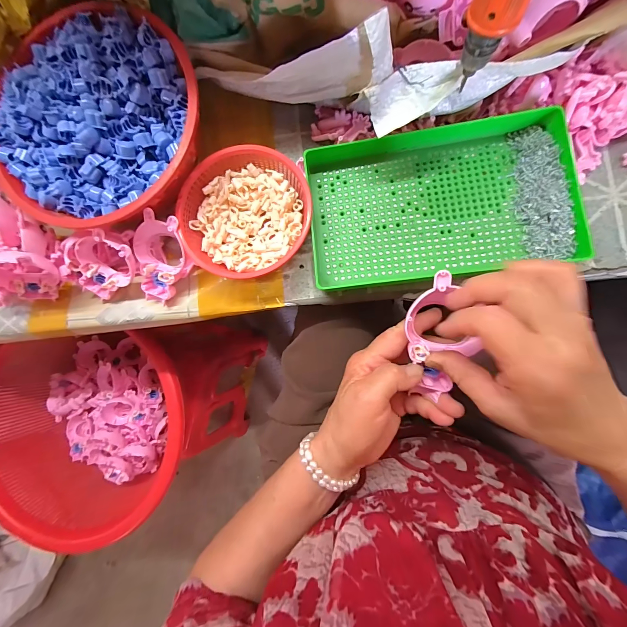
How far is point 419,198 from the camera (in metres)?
0.311

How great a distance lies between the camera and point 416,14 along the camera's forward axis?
10.90 inches

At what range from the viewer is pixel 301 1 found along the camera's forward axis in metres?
0.260

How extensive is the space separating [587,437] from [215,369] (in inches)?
26.52

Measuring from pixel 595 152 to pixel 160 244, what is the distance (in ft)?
1.536

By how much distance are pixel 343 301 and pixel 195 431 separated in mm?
557

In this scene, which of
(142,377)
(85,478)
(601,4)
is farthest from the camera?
(85,478)

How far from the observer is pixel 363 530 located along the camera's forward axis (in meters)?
0.234

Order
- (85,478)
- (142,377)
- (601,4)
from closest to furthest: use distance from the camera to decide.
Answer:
1. (601,4)
2. (142,377)
3. (85,478)

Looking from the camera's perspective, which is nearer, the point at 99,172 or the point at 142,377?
the point at 99,172

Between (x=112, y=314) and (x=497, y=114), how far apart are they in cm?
48.2

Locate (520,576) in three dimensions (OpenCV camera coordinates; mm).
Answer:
(140, 178, 221)

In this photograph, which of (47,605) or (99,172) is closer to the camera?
(99,172)

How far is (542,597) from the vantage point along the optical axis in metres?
0.214

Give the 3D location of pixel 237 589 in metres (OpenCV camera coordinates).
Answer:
(-0.066, 0.232, 0.261)

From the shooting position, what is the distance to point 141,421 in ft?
1.918

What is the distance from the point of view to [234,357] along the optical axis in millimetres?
816

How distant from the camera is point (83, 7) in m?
0.268

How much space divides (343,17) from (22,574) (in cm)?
151.6

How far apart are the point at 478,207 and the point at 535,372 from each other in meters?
0.198

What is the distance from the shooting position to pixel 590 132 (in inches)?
11.69

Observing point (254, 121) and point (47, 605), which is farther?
point (47, 605)

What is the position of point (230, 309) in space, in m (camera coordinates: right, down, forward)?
(-0.097, -0.006, 0.334)
